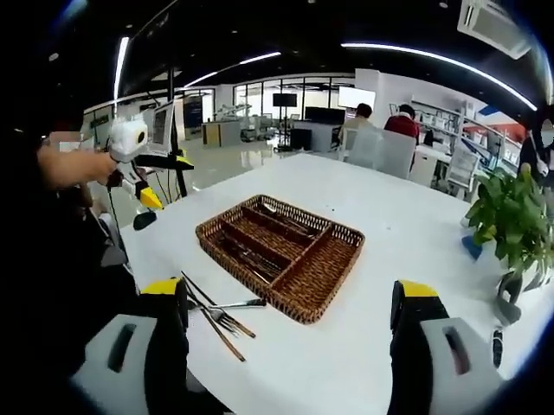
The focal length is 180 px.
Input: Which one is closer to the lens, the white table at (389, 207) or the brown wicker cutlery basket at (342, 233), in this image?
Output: The brown wicker cutlery basket.
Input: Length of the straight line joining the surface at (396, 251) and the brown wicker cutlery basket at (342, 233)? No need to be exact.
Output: 7 in.
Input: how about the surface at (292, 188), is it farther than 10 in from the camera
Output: Yes.
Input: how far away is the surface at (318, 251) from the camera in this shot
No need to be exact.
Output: 17 in.
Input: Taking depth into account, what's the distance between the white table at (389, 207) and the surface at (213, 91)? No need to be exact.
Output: 284 in.
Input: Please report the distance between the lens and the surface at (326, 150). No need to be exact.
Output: 175 in.
